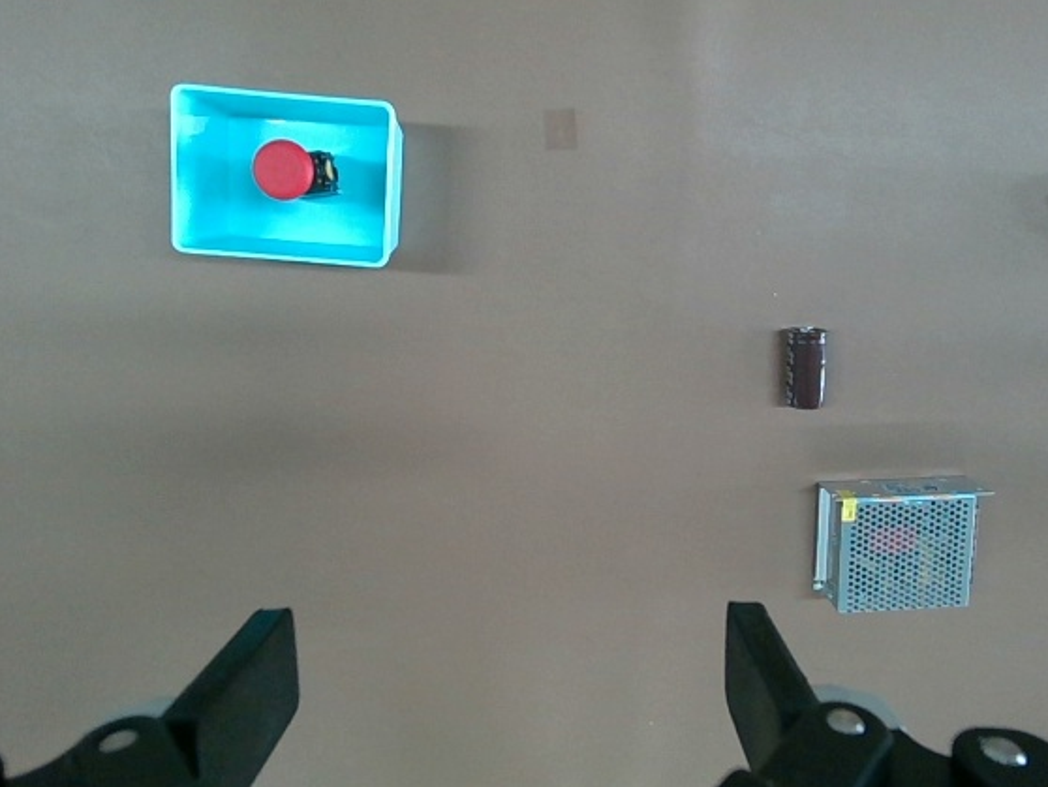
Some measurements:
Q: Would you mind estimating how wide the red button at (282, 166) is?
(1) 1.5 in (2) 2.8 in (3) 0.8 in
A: 1
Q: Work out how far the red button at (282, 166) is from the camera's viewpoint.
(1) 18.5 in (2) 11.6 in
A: 1
